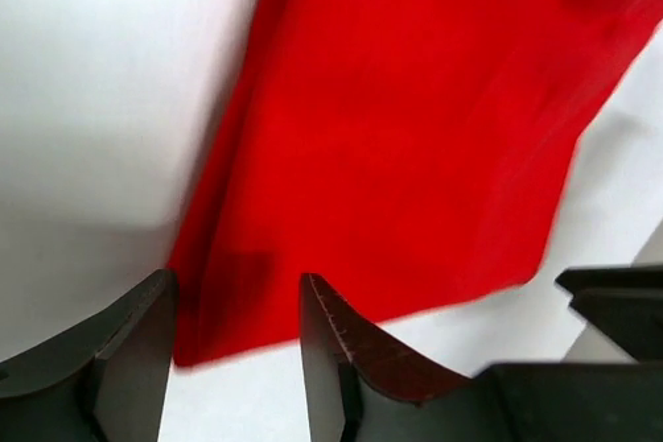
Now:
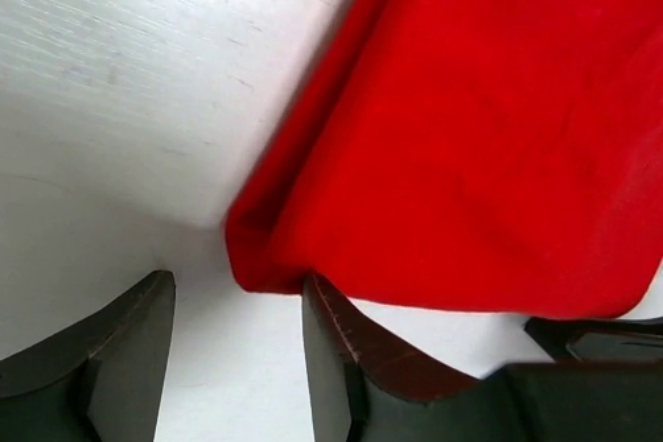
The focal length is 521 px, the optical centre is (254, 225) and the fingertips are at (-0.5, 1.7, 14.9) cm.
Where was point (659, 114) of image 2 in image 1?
[511, 139]
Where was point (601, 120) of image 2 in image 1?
[466, 159]
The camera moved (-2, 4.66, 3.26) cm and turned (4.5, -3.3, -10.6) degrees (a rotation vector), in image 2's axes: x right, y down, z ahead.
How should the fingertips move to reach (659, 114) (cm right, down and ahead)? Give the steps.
Same point in image 1: (511, 139)
Lens distortion: small
With the camera's turn undone = (511, 139) rotated by (-4.5, 3.3, 10.6) degrees = (556, 231)
Shift in y = 231 - 114 = 117 px
Pixels from centre = 231 - 225 = 6 px
Depth = (focal length · move down - pixels from centre · move ahead) / shift = (521 · 4.66 - 6 · 3.26) / 117 = (2427.86 - 19.56) / 117 = 2408.3 / 117 = 20.6 cm
Right of the camera ≈ 16.3 cm
Down from the camera ≈ -4.5 cm
From the fingertips = (right, down, depth) - fingertips = (16.3, -4.5, 20.6) - (-0.5, 1.7, 14.9) = (16.8, -6.2, 5.7) cm
Is that point where the fingertips would close? no
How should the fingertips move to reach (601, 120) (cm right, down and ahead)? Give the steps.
Same point in image 1: (466, 159)
Lens distortion: small
With the camera's turn undone = (466, 159) rotated by (-4.5, 3.3, 10.6) degrees = (506, 243)
Shift in y = 243 - 120 = 123 px
Pixels from centre = 243 - 225 = 18 px
Depth = (focal length · move down - pixels from centre · move ahead) / shift = (521 · 4.66 - 18 · 3.26) / 123 = (2427.86 - 58.68) / 123 = 2369.18 / 123 = 19.3 cm
Right of the camera ≈ 13.1 cm
Down from the camera ≈ -3.9 cm
From the fingertips = (right, down, depth) - fingertips = (13.1, -3.9, 19.3) - (-0.5, 1.7, 14.9) = (13.6, -5.6, 4.4) cm
Is that point where the fingertips would close? no
